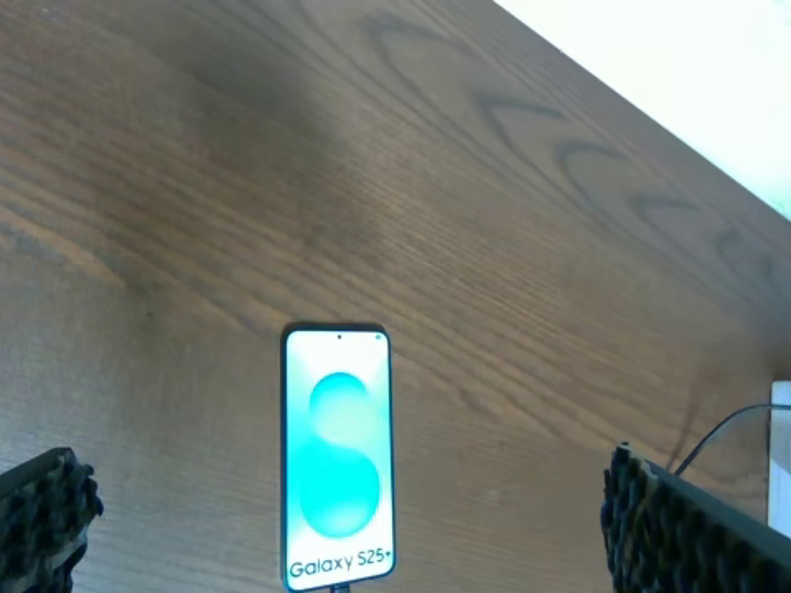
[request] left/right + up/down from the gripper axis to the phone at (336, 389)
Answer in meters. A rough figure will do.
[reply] 0.01 meters to the left / 0.13 meters down
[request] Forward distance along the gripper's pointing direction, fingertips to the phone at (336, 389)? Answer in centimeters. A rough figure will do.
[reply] 21 centimeters
